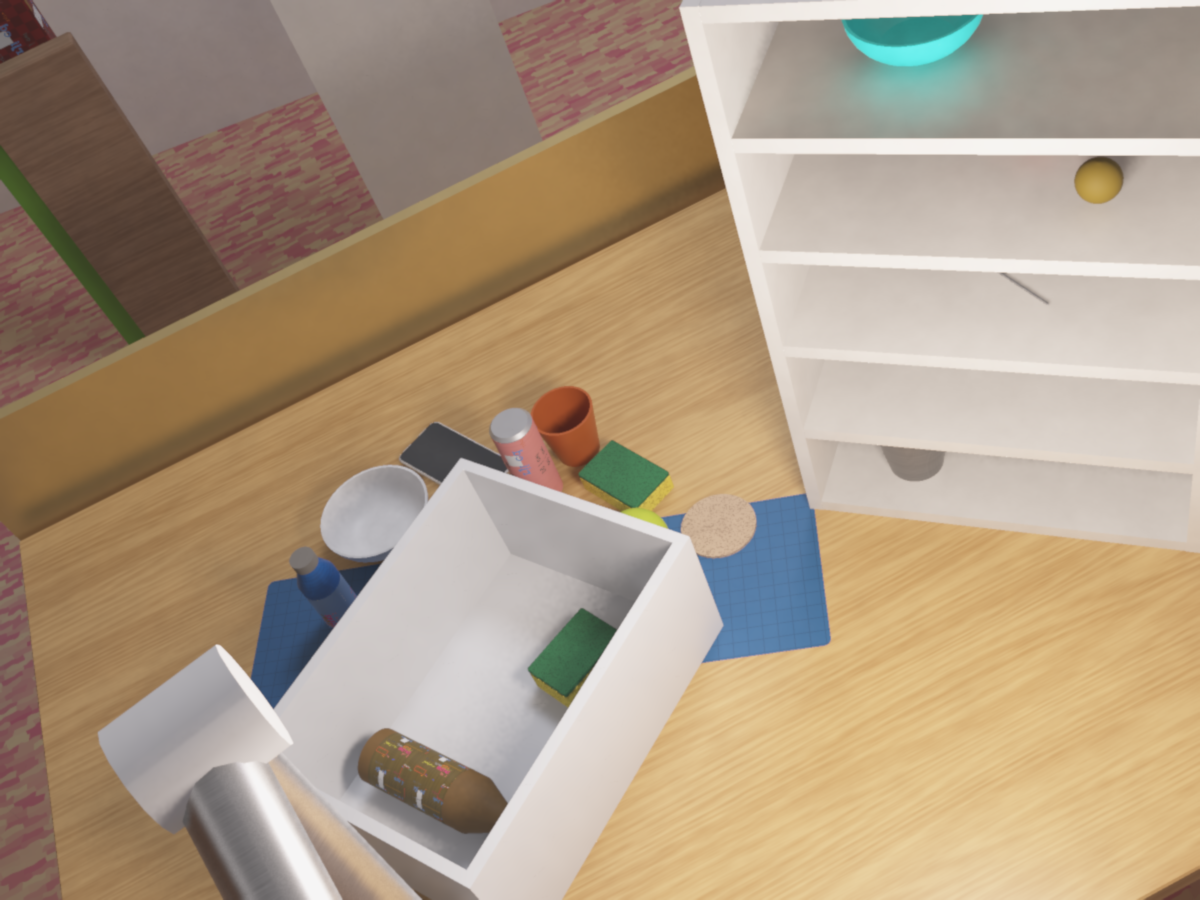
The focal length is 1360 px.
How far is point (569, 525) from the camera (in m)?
1.468
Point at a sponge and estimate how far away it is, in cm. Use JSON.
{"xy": [571, 656], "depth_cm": 146.5}
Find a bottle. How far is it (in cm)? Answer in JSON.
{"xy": [431, 782], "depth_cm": 138.9}
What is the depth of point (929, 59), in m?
1.115
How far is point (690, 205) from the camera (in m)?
1.983
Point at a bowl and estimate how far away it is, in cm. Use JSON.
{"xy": [373, 512], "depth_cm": 172.8}
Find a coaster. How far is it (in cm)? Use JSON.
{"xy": [719, 525], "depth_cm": 156.9}
